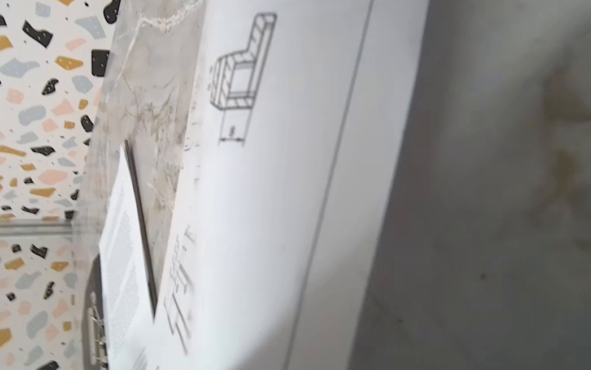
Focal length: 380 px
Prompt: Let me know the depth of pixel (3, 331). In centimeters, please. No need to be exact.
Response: 76 cm.

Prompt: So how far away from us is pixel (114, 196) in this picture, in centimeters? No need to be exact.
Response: 46 cm.

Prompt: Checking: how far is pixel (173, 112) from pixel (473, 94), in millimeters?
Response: 241 mm.

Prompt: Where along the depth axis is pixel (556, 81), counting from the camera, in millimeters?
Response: 94 mm.

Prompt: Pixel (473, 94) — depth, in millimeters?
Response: 108 mm.

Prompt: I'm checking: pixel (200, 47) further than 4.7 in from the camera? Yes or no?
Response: Yes.

